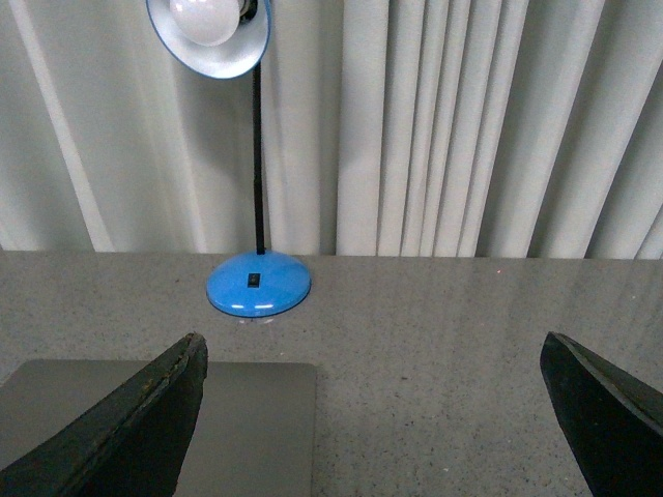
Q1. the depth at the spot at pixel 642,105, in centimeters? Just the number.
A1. 50.8

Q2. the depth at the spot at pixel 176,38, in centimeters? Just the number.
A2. 37.7

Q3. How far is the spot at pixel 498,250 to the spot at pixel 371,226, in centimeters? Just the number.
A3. 21.2

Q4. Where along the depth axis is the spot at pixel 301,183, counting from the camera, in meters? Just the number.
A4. 0.579

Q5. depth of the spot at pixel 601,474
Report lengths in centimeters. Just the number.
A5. 8.1

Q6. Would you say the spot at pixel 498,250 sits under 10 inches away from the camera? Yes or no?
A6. No.

